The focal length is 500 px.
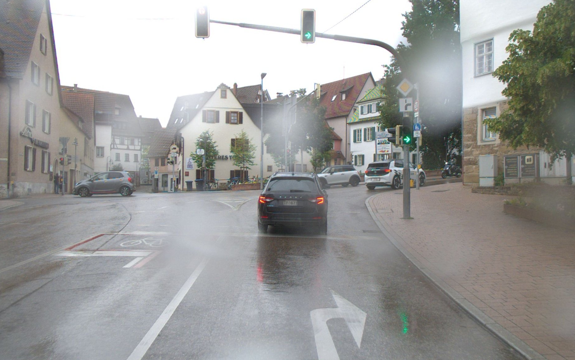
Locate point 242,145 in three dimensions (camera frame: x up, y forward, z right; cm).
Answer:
(344, 5186, -467)

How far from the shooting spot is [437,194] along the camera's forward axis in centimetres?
2201

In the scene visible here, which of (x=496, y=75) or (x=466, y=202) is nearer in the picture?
(x=496, y=75)

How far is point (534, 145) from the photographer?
13558mm

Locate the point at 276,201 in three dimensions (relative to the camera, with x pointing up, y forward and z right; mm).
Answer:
(-467, 11731, -256)

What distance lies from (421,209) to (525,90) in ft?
19.8

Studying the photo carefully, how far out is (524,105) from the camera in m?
13.1

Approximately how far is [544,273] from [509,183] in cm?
1588

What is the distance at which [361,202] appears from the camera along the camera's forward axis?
2099 centimetres

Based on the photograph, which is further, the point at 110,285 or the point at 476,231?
the point at 476,231

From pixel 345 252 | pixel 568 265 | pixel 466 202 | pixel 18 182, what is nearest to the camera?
pixel 568 265

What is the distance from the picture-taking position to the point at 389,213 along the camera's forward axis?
16840 mm

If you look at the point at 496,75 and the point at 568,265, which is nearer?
the point at 568,265

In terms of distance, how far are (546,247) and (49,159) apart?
41.2 m

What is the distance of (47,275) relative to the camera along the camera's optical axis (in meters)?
7.33

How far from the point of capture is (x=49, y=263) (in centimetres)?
834

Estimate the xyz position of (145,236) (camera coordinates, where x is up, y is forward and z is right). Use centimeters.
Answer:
(-126, 1169, -331)

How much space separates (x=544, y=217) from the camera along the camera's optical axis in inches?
506

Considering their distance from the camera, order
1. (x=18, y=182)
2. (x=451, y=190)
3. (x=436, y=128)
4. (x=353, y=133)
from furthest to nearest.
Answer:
(x=353, y=133), (x=436, y=128), (x=18, y=182), (x=451, y=190)

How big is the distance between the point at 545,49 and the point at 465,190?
11.6 meters

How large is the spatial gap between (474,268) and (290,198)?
4.62 metres

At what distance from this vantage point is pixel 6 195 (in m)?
34.6

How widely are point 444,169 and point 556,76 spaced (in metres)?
31.9
